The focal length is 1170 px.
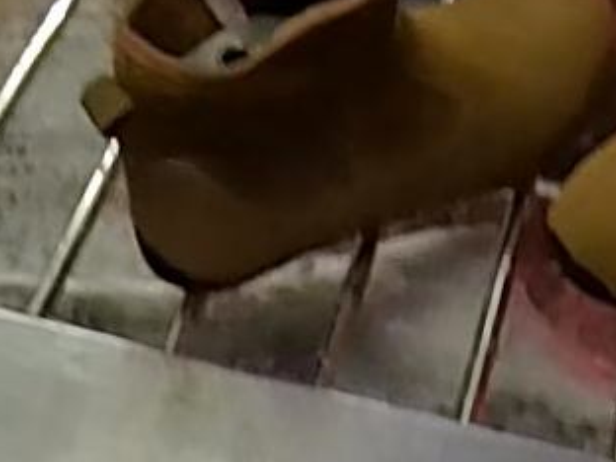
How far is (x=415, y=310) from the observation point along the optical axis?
64.9 centimetres

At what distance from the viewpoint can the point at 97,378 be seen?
0.492 m

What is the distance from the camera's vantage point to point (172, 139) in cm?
49.3

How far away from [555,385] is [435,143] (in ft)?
0.554

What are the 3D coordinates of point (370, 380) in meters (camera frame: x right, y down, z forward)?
(0.035, 0.084, 0.655)

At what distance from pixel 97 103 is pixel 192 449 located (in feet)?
0.476

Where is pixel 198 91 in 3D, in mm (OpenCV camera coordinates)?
(-44, -55, 473)

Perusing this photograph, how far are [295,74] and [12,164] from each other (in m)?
0.383

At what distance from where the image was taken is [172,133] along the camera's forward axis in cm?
48.9

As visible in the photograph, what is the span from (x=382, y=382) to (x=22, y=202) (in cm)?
31.4

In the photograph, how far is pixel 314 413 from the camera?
0.486 meters

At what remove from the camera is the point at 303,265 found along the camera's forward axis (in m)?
0.654

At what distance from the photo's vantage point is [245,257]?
1.805 ft

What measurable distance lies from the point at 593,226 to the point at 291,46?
16.4cm

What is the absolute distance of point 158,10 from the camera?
0.495m

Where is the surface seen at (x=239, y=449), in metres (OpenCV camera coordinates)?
(-0.028, 0.090, 0.476)

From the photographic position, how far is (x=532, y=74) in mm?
563
